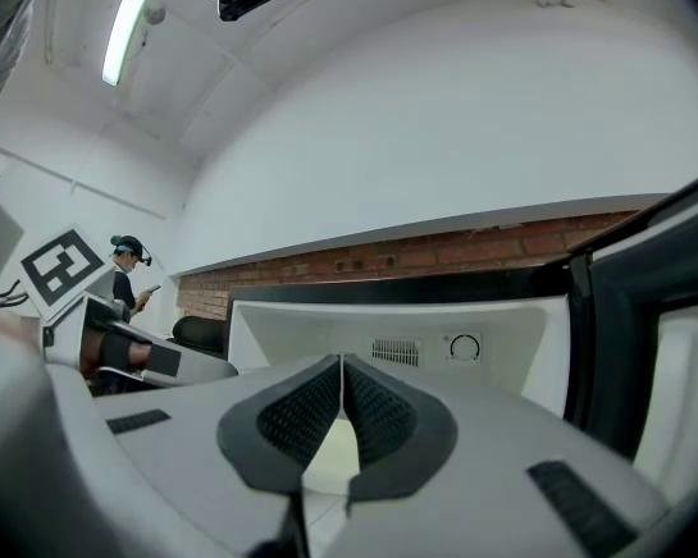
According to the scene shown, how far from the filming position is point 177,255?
161.4 centimetres

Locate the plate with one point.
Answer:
[336, 456]

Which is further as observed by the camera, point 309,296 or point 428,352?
point 428,352

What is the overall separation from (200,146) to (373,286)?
313.6 cm

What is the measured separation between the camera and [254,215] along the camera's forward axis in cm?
84.0

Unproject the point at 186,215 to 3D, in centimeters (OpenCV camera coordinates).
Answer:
(-187.8, -70.1, 174.8)

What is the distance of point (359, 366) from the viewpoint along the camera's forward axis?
3.71 inches

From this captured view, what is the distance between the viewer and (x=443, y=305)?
121mm

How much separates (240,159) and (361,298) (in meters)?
1.578

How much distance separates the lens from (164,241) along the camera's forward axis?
1.741m

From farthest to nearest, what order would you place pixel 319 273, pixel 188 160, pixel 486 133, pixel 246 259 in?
pixel 188 160
pixel 246 259
pixel 319 273
pixel 486 133

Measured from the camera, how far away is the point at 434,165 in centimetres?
43.5

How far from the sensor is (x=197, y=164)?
2029mm

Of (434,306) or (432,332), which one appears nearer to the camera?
(434,306)

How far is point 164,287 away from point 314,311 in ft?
8.125

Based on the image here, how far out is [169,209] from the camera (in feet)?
5.827

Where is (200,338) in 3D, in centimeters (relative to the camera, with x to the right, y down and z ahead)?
(-73.8, 31.3, 81.1)

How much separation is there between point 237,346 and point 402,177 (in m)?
0.540
